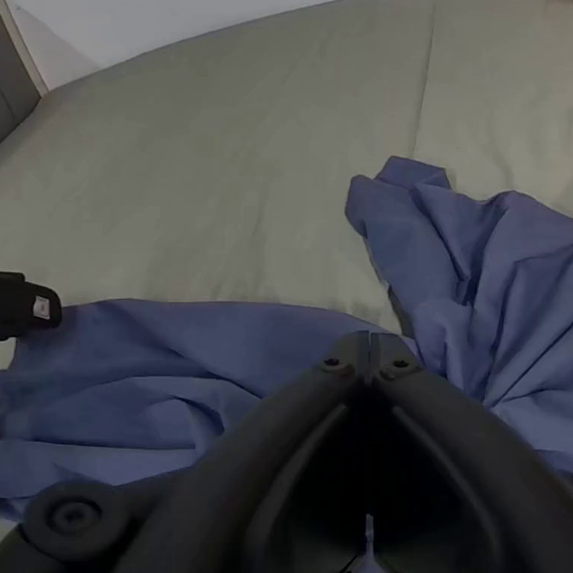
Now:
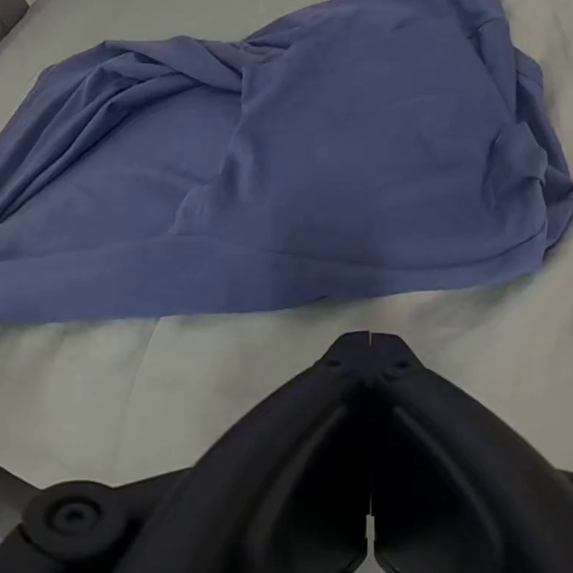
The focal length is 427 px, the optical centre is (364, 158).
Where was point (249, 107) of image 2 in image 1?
hidden
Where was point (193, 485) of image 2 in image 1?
on the gripper
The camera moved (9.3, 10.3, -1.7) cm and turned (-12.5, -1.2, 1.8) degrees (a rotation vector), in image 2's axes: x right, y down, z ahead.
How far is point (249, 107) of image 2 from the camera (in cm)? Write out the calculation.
Same point in image 1: hidden, so can't triangulate
Depth by eye ≈ 28.3 cm
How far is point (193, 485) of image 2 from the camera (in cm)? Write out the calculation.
Same point in image 1: it moves with the camera, so can't triangulate
Depth by eye ≈ 4.9 cm
